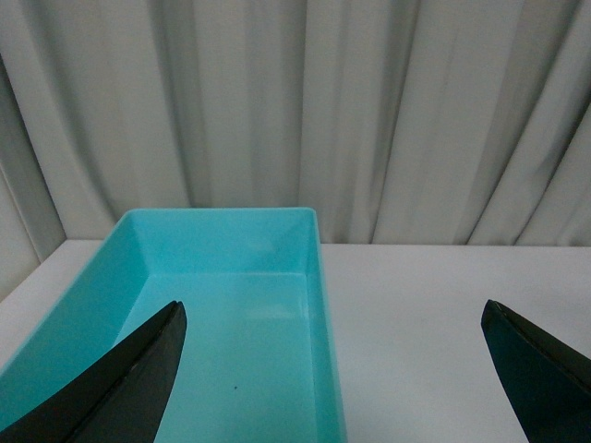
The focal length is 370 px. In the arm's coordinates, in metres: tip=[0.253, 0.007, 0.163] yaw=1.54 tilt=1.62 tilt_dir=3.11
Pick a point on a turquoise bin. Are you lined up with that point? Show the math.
Turquoise bin: at (319, 278)
Going straight down, the gripper lands: below the image
Gap right in the image ≈ 0.019 m
Gap up in the image ≈ 0.223 m
Image right, in the arm's axes = (cos(yaw), sin(yaw)) = (cos(1.54), sin(1.54)) = (0.031, 1.000)
Image up, in the arm's axes = (-sin(yaw), cos(yaw)) = (-1.000, 0.031)
Move = gap right * image right + gap up * image up = 0.019 * (0.031, 1.000) + 0.223 * (-1.000, 0.031) = (-0.222, 0.026) m
Target = tip + move = (0.253, 0.007) + (-0.222, 0.026) = (0.031, 0.033) m
Distance to move = sqrt((-0.222)^2 + 0.026^2) = 0.224 m
Lined up (within 0.02 m)? 0.224 >= 0.02, so no
